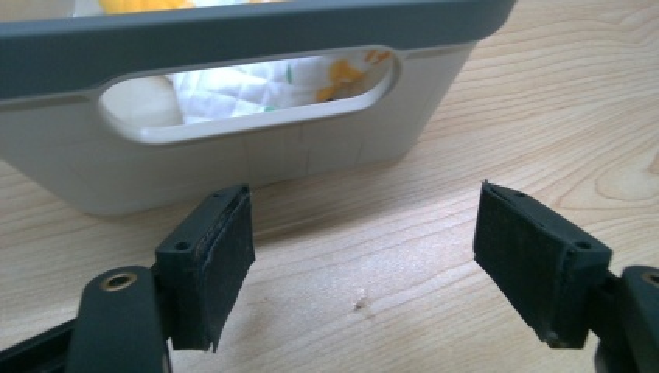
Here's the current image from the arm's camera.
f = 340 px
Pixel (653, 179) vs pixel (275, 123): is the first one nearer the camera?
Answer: no
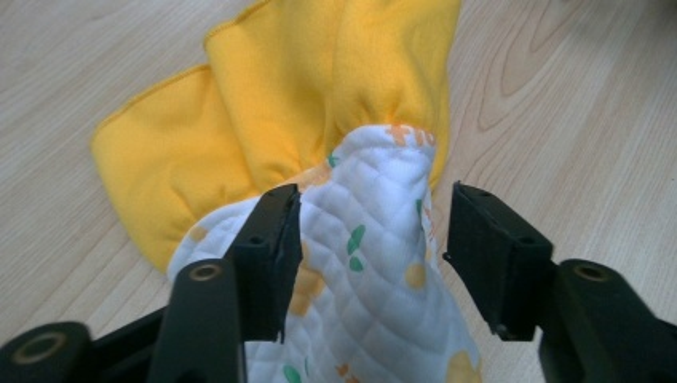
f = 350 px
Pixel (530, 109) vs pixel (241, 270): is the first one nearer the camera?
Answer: no
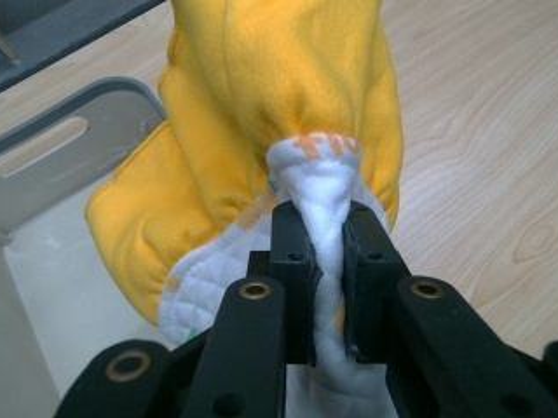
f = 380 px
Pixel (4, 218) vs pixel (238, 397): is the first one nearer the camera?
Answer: no
